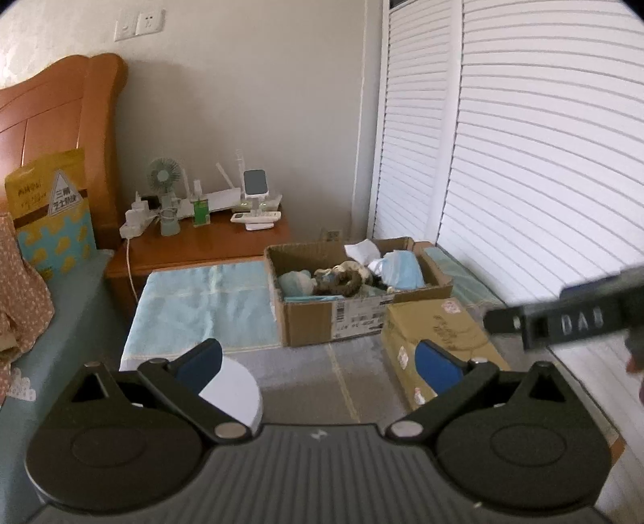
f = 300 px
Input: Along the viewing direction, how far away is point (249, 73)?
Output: The distance between the lens and point (249, 73) is 78.7cm.
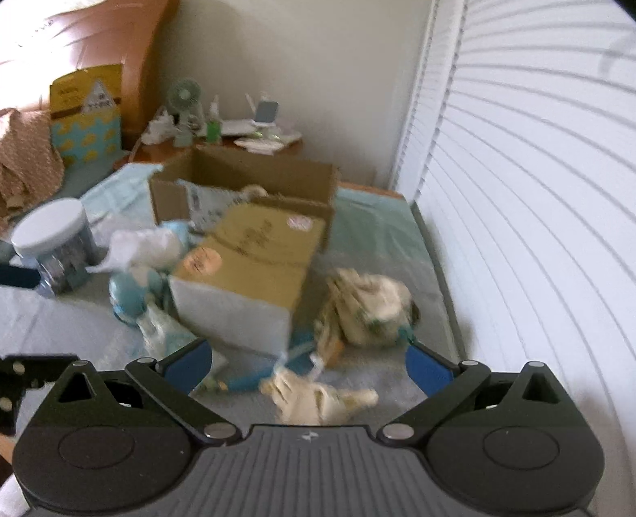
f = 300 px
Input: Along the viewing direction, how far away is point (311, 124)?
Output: The distance between the lens and point (311, 124) is 97.3cm.
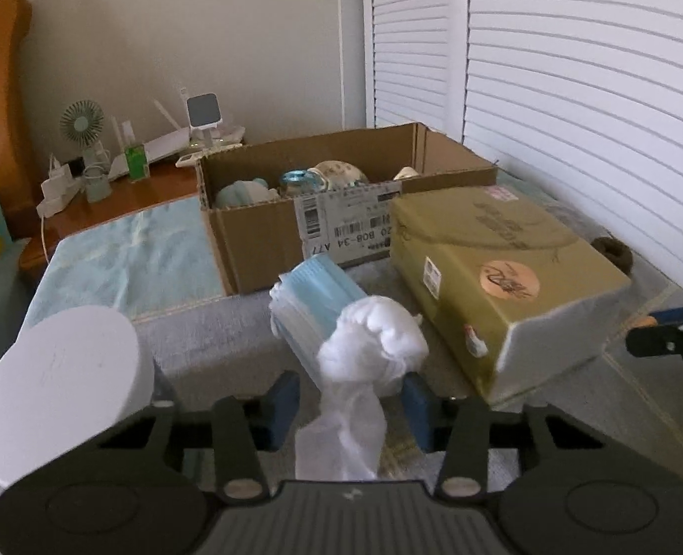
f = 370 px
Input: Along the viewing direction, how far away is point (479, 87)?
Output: The distance between the lens and point (479, 87) is 46.2cm.
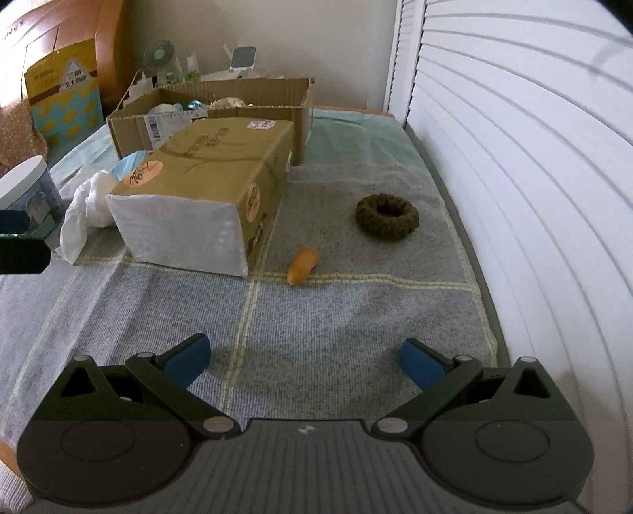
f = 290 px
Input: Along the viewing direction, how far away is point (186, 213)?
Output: The distance between the lens and point (186, 213) is 15.1cm.
